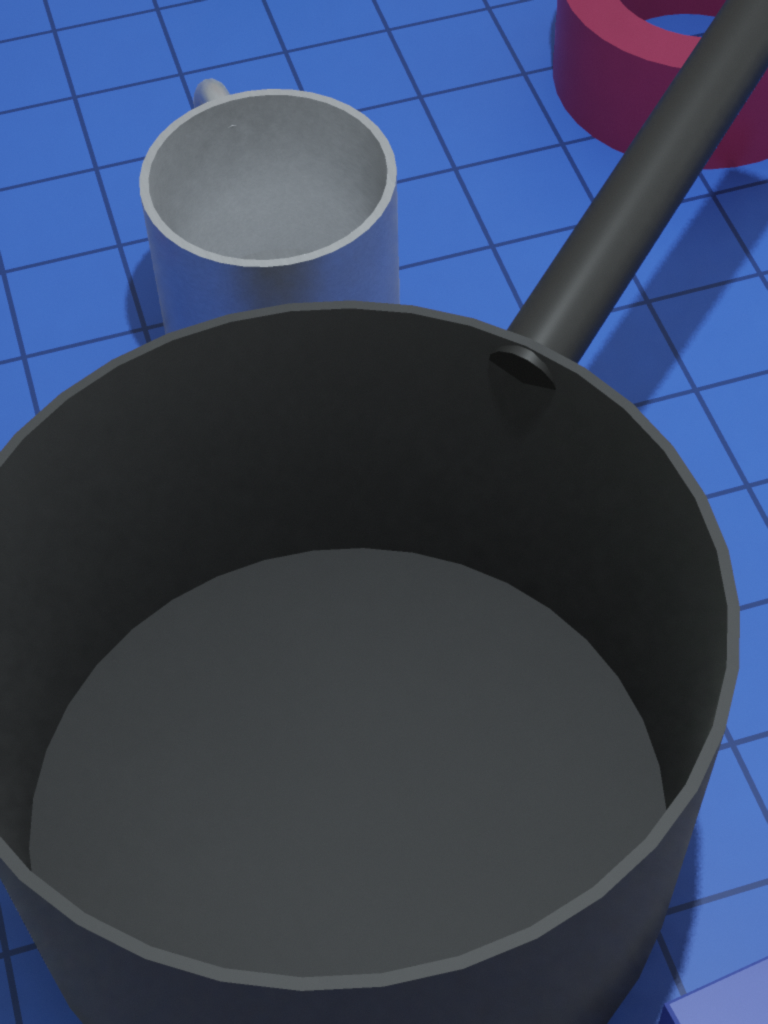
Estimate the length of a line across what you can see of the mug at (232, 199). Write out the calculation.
Real size ~ 8.3 cm
Edges: (143, 211), (396, 179)
Apparent size = sqrt((396 - 143)**2 + (211 - 179)**2) = 255 px
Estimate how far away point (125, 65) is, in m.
0.73
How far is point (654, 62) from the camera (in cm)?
65.5
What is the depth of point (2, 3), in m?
0.76
